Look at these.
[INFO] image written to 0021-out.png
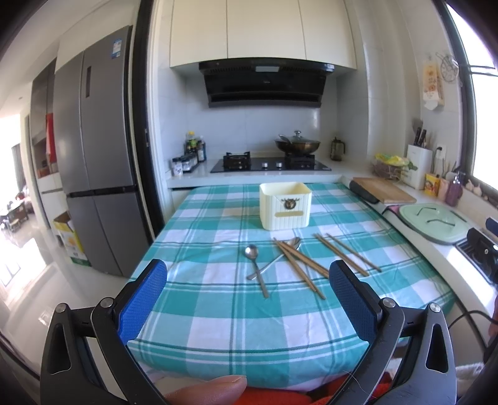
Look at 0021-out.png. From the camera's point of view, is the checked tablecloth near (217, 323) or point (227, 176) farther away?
Point (227, 176).

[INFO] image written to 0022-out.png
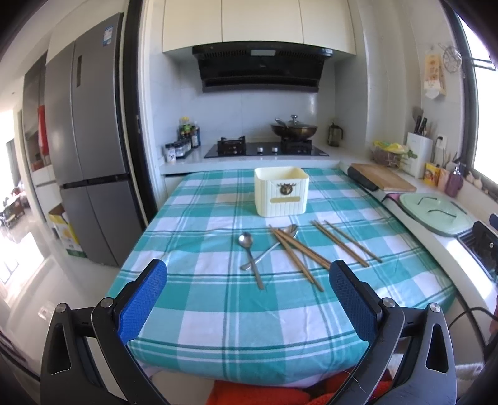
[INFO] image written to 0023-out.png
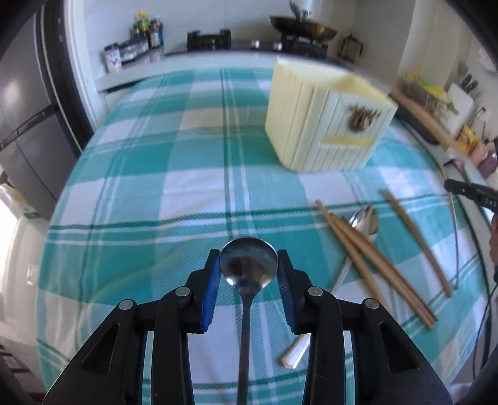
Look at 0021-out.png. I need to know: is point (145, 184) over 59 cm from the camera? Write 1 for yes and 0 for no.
1

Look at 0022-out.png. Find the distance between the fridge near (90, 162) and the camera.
~90.6 cm.

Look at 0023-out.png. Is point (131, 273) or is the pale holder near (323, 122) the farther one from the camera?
The pale holder near (323, 122).

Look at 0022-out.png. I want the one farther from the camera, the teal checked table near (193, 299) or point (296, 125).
Point (296, 125).

